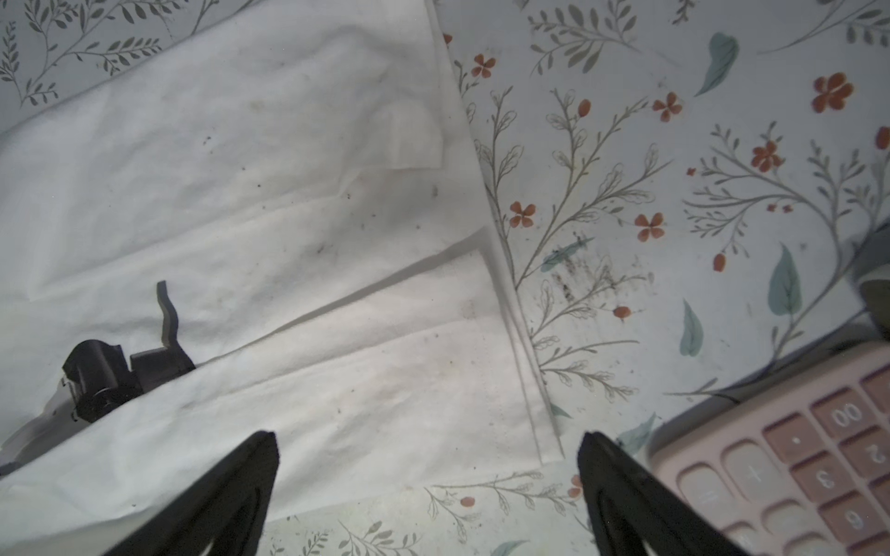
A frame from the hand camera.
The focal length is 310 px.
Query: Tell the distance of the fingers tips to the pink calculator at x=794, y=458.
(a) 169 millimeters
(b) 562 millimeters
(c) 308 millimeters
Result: (a)
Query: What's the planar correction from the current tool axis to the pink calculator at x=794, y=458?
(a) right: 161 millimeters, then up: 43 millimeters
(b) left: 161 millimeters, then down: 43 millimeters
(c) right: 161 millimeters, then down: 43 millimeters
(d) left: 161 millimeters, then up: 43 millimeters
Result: (c)
